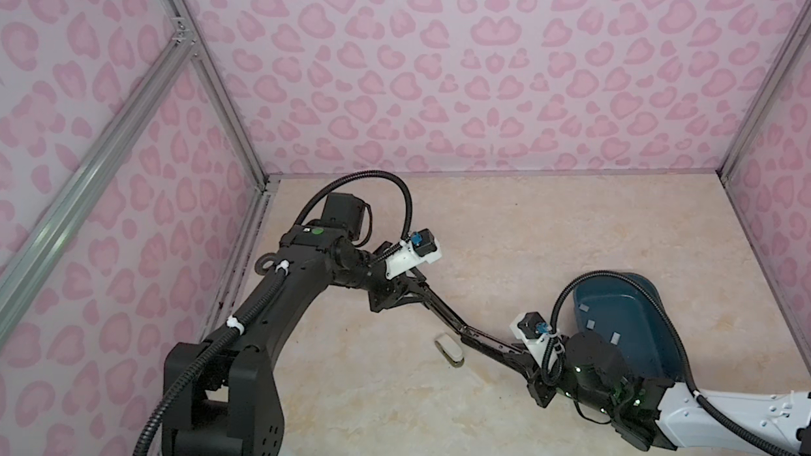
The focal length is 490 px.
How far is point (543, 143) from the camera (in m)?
1.203
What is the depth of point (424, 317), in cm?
99.0
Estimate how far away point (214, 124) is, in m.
1.083
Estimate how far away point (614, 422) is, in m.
0.647
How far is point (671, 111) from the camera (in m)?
1.131
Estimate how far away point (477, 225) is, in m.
1.140
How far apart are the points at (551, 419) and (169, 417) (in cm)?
60.8
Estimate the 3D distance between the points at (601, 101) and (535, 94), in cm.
15.5
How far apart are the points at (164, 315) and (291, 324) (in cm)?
51.6
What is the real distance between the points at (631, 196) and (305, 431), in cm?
87.7
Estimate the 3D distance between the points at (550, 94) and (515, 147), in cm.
16.7
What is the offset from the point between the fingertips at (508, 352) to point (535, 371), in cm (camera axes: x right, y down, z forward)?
3.4, 0.4, -8.8
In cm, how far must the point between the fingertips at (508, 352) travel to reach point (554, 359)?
10.3
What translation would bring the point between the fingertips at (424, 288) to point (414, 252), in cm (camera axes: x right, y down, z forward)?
-0.5, -7.0, -10.9
